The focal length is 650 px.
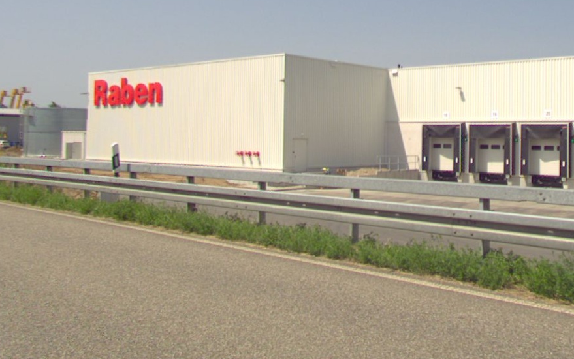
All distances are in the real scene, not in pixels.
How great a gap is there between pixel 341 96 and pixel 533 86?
13537 mm

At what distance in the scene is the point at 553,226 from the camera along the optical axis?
23.0 metres

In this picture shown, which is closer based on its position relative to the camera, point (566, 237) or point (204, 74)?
point (566, 237)

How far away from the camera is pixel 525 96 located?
137 ft

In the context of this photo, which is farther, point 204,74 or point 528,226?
point 204,74

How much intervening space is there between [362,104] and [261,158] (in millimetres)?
9139

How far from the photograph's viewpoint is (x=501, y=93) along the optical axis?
4310 cm

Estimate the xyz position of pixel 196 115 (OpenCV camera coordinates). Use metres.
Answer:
(-6.55, -4.66, 49.52)

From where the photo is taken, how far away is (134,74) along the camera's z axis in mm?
55287

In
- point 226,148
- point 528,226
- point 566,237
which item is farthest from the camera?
point 226,148

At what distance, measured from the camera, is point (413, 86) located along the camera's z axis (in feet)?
159

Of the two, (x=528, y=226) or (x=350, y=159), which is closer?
(x=528, y=226)

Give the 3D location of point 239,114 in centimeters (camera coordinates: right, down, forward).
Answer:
(-323, -439, 4607)

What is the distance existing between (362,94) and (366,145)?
3.80m

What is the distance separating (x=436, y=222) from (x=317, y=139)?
20778 mm

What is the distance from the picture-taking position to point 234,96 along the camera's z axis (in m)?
46.3

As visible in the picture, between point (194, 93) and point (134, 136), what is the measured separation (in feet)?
28.2

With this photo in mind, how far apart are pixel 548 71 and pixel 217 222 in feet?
85.3

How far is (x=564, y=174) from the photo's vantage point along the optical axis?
39293 millimetres

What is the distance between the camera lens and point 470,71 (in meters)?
44.8

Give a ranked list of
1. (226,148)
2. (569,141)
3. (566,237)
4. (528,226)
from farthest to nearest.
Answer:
(226,148) > (569,141) > (528,226) > (566,237)

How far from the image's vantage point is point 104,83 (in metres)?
58.8

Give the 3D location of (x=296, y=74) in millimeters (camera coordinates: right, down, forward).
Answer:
(657, -6776, 43548)
